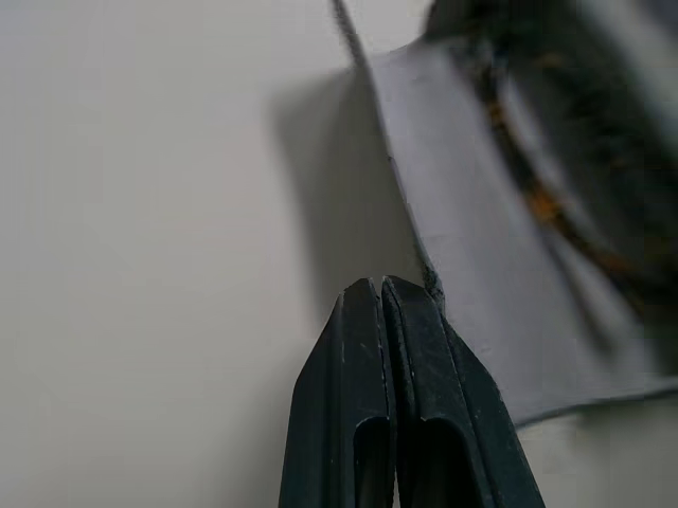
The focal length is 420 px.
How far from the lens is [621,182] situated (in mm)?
120

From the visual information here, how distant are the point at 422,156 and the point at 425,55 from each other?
1.87 inches

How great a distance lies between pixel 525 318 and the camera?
11.2 cm

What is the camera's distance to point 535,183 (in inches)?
5.16

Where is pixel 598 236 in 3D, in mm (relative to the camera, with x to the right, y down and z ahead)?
(74, -6, 120)

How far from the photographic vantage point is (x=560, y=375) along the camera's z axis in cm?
10.4

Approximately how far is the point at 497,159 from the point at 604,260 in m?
0.04

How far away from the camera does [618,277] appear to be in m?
0.12

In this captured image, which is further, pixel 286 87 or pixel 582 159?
pixel 286 87

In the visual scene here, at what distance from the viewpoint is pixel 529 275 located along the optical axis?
117 mm

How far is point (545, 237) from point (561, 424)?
5.2 centimetres

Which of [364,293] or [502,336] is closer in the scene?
[364,293]

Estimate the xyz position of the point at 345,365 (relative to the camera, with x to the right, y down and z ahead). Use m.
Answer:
(0.001, 0.017, 0.065)

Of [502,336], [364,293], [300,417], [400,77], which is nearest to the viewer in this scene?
[300,417]

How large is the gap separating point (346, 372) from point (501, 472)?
0.03m

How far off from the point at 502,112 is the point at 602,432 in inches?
4.01

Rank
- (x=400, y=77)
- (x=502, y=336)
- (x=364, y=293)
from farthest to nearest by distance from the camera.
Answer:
(x=400, y=77) → (x=502, y=336) → (x=364, y=293)

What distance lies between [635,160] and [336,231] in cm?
9.0

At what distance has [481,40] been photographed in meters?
0.15

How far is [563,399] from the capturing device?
4.02 inches

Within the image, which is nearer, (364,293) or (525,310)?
(364,293)

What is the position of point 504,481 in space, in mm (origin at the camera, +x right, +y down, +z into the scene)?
(21, 29, 54)

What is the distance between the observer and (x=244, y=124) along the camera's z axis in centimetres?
16.7
